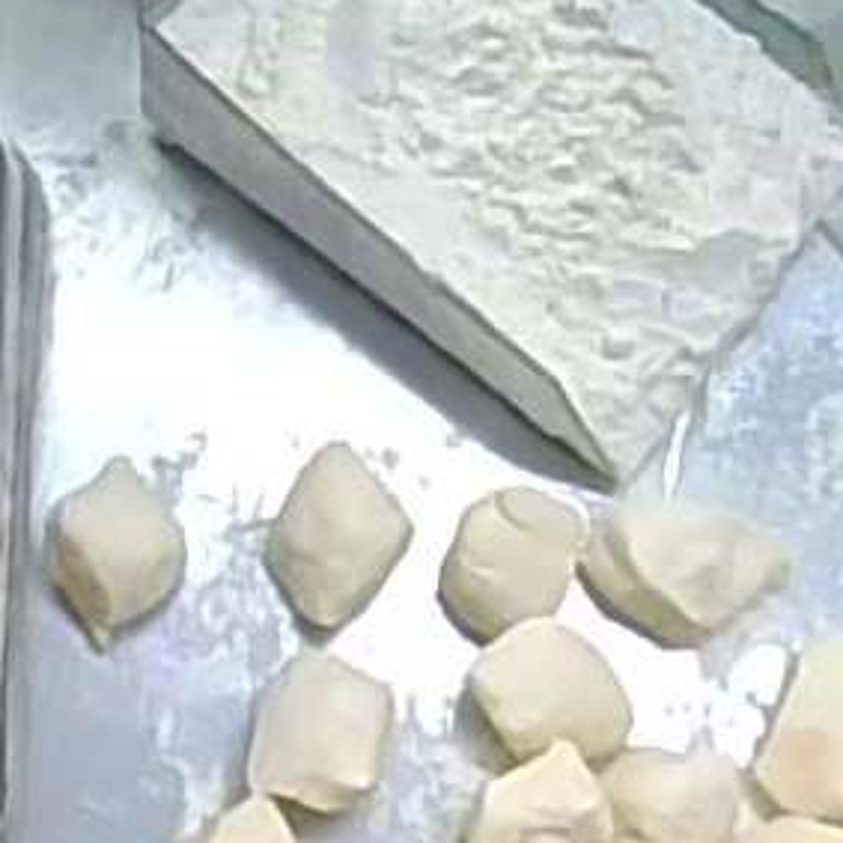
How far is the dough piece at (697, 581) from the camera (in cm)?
45.9
